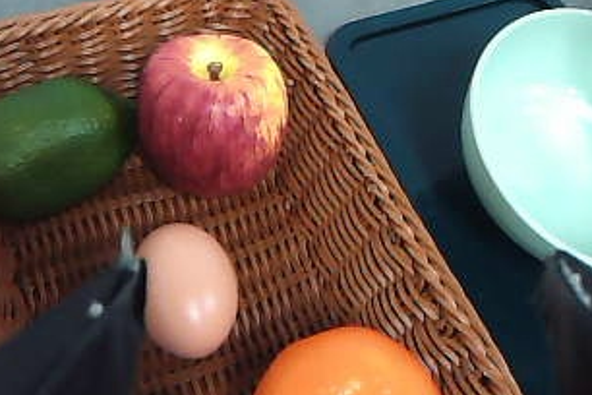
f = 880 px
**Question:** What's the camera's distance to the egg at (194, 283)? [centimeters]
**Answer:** 36.5 centimeters.

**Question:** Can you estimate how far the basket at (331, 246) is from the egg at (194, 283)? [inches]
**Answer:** 3.0 inches.

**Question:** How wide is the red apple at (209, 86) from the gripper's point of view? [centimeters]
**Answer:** 6.7 centimeters.

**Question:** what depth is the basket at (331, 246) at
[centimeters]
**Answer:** 41.6 centimeters.

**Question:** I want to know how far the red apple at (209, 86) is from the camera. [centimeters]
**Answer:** 39.0 centimeters.

